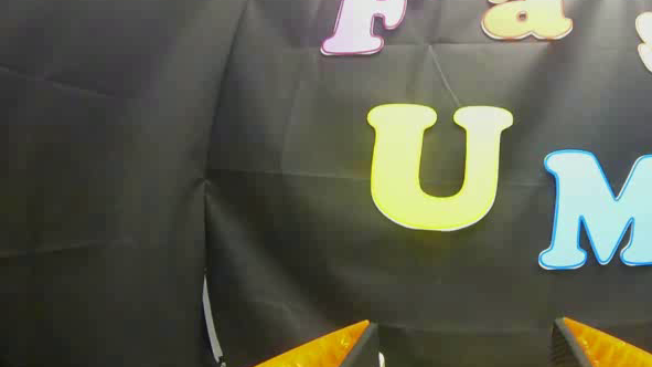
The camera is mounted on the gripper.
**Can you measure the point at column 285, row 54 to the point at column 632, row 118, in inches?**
It's about 36.3 in.

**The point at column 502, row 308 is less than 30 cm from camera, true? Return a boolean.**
False

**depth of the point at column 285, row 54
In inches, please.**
Looks like 37.8 in.

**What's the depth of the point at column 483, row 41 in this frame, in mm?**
I'd say 763 mm.

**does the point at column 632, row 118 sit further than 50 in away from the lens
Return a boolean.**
False

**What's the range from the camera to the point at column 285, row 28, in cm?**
About 98.4 cm.

